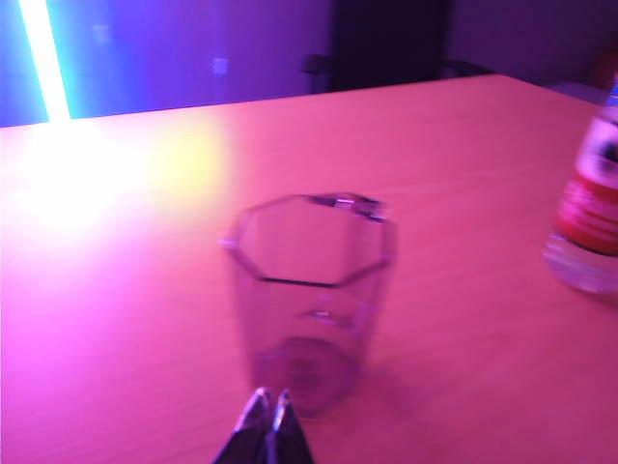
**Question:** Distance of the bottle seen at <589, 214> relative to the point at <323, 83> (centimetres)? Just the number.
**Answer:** 163.0

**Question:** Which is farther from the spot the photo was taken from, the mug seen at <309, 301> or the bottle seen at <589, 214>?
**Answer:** bottle

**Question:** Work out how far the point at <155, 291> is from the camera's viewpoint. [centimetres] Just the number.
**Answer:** 32.8

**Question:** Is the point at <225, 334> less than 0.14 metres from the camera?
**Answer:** no

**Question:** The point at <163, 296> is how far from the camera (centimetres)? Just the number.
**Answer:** 32.5

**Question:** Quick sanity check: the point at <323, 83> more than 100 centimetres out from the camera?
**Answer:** yes

